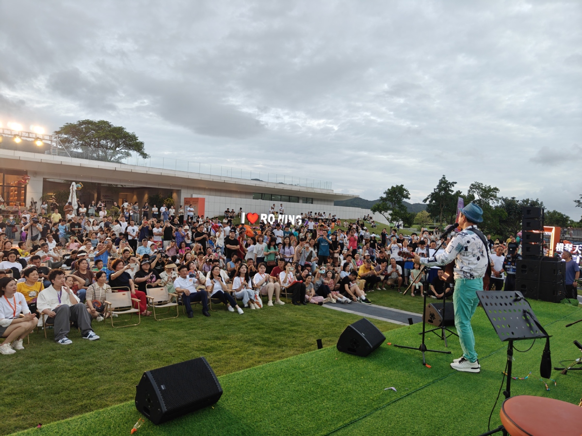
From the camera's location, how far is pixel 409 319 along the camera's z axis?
268 inches

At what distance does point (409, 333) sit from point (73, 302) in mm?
6077

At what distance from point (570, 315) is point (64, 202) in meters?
30.0

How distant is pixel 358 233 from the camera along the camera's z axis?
70.2 ft

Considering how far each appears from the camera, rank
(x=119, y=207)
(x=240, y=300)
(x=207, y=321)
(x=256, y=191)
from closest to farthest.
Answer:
1. (x=207, y=321)
2. (x=240, y=300)
3. (x=119, y=207)
4. (x=256, y=191)

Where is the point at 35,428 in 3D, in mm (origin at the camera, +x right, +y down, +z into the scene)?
(-2217, 1830, 3080)

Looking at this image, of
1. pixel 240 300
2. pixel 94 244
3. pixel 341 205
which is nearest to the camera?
pixel 240 300

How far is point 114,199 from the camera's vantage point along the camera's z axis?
1358 inches

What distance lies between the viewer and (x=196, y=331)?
6.97 m

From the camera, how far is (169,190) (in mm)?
35406

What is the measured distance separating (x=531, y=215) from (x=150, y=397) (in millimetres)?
10505

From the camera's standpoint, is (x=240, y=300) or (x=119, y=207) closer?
(x=240, y=300)

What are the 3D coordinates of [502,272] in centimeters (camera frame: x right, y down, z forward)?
(641, 164, 1078)

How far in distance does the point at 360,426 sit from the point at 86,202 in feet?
108

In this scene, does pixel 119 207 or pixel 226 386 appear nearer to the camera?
pixel 226 386

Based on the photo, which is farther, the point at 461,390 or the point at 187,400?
the point at 461,390

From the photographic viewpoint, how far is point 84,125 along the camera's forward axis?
41.2 metres

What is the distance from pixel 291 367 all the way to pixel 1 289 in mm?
4661

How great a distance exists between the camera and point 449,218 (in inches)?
1740

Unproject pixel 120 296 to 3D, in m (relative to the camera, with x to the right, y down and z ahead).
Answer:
(-3.65, 1.67, 7.59)

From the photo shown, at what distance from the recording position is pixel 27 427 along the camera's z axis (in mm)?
3490

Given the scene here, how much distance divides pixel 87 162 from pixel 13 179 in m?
5.34

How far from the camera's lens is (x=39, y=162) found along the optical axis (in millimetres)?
26156
